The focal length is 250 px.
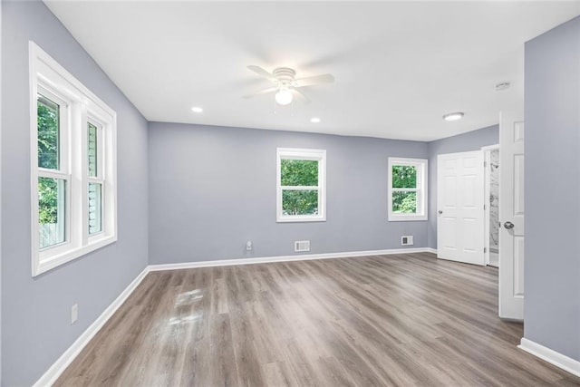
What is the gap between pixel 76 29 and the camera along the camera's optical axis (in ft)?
6.20

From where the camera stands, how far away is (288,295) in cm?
317

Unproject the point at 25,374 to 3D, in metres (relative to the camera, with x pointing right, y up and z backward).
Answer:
(-1.53, -1.05, -1.44)

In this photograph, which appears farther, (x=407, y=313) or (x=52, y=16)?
(x=407, y=313)

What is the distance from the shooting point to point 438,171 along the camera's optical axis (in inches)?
209

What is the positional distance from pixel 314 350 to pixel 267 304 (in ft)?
3.28

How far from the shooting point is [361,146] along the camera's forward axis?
539cm

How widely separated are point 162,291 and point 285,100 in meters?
2.88

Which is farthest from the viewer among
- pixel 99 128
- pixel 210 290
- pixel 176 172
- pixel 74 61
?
pixel 176 172

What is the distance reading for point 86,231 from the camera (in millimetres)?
2148

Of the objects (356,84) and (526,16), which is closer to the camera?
(526,16)

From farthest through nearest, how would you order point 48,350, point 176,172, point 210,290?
point 176,172 → point 210,290 → point 48,350

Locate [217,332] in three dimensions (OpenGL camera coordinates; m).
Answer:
(-0.66, -1.28, -2.28)

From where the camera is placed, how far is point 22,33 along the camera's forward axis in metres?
1.44

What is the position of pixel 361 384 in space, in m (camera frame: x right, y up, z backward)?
(0.47, -1.27, -1.64)

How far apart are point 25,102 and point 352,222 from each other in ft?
16.2

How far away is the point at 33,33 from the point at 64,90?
0.41m

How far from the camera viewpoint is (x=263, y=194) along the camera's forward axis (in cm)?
477

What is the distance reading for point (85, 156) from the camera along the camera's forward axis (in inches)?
84.2

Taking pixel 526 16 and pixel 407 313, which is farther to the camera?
pixel 407 313

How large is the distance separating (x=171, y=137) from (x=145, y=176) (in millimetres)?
811

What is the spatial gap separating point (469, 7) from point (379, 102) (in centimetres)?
176

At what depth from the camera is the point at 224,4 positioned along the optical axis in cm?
166
